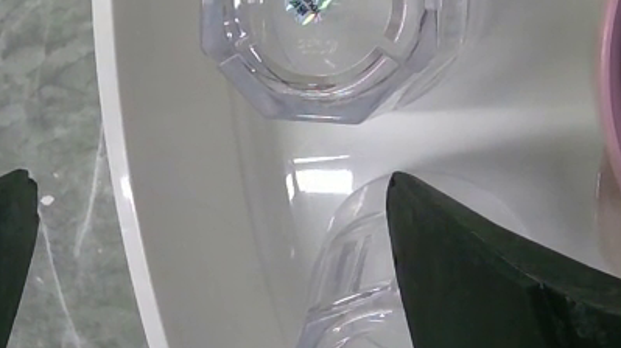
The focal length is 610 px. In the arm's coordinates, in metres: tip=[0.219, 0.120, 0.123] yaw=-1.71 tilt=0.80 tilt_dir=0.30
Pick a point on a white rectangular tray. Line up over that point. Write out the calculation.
White rectangular tray: at (190, 252)
Spot straight below the gripper: (331, 112)
Error right in the picture ≈ -0.035 m
Error up in the picture ≈ -0.044 m
Picture right, in the arm's axes = (cos(yaw), sin(yaw)) = (cos(-1.71), sin(-1.71)) = (-0.139, -0.990)
Picture up, in the arm's axes = (-sin(yaw), cos(yaw)) = (0.990, -0.139)
Move = error right × picture right + error up × picture up = -0.035 × (-0.139, -0.990) + (-0.044) × (0.990, -0.139) = (-0.039, 0.041) m
Target = tip + move = (0.219, 0.120) + (-0.039, 0.041) = (0.180, 0.161) m
Length of the move = √((-0.039)² + 0.041²) = 0.057 m
Lined up to begin with (within 0.02 m)? 0.057 ≥ 0.02, so no
